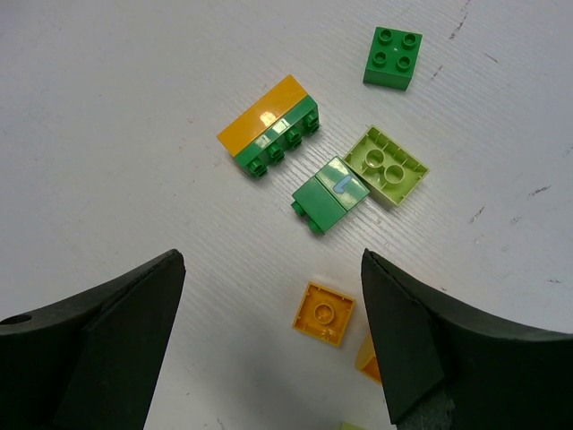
> For someone facing the camera, would it be right to tell them the orange-and-green block near (271, 129) is on their left compared to the green square lego near (395, 48)?
no
> Turn this picture upside down. Is the orange-and-green block near (271, 129) then on the left or right of the green square lego near (395, 48)?
right
